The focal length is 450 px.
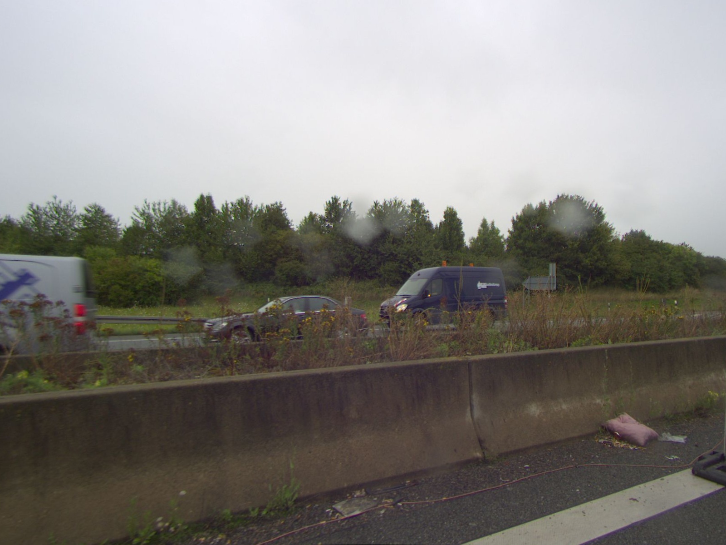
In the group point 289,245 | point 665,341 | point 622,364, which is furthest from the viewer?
point 289,245

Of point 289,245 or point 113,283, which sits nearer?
point 113,283

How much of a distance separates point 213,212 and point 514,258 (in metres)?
37.7

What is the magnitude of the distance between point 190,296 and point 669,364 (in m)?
6.45

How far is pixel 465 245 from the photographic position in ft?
187

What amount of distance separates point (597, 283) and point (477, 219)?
16.3 metres

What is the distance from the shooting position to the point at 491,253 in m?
52.5

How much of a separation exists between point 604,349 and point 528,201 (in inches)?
2097

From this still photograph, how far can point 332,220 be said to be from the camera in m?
54.4

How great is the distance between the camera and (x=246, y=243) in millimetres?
57436

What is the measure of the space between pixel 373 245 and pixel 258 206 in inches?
617

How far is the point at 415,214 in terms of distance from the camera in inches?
2223

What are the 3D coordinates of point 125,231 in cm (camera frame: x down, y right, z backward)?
(-491, -2945, -5642)

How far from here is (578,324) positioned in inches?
236

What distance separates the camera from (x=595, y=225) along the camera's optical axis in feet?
168

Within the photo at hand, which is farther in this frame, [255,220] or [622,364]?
[255,220]

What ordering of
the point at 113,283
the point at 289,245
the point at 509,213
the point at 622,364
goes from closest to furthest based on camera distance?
the point at 622,364 < the point at 113,283 < the point at 509,213 < the point at 289,245

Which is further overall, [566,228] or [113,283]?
[566,228]

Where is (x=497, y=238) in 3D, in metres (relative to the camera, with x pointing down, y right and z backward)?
(-3.94, 16.33, -53.78)

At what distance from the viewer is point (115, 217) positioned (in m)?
64.8

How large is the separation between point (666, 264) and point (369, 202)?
3700cm

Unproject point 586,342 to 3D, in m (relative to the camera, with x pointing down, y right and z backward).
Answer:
(0.81, 2.68, -5.27)

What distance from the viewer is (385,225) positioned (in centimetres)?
5448
